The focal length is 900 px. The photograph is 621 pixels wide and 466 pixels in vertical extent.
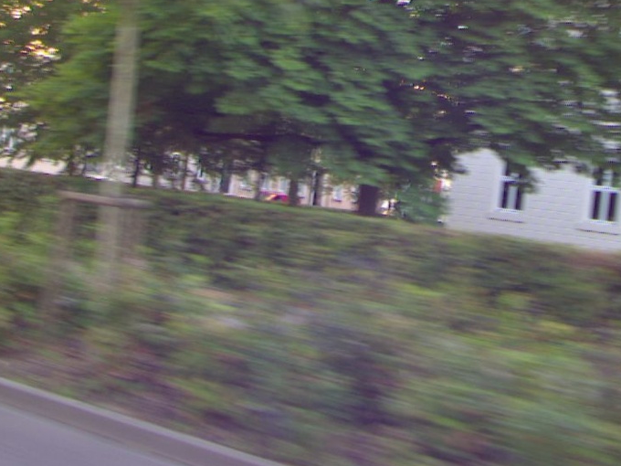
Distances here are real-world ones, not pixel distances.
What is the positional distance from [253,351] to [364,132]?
8.36 m

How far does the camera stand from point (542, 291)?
423 inches

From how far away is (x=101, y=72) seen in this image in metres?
15.8

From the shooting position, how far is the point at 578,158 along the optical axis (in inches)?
621

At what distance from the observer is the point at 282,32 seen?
1455cm

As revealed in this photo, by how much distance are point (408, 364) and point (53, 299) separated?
3508mm

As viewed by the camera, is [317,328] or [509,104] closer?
[317,328]

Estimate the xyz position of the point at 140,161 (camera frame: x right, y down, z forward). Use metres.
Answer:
(-5.37, -2.19, 28.95)

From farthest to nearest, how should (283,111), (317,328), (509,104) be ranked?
(509,104)
(283,111)
(317,328)

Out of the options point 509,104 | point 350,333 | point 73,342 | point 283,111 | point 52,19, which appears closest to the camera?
point 350,333

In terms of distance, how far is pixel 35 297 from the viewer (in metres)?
8.09

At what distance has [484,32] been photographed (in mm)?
15489

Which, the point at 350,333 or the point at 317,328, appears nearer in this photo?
the point at 350,333

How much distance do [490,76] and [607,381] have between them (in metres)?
10.6

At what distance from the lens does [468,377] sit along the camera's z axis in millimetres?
5475

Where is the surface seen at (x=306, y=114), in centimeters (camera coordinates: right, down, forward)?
(-5, -182, 1437)

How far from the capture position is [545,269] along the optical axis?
10705 mm

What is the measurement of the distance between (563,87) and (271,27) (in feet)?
17.0

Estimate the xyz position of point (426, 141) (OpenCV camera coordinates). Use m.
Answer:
(2.50, -1.88, 19.12)

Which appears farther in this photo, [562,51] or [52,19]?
[52,19]

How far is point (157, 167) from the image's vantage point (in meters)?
30.0

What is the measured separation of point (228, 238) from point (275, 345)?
780 cm

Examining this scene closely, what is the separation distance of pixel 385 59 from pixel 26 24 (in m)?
10.7
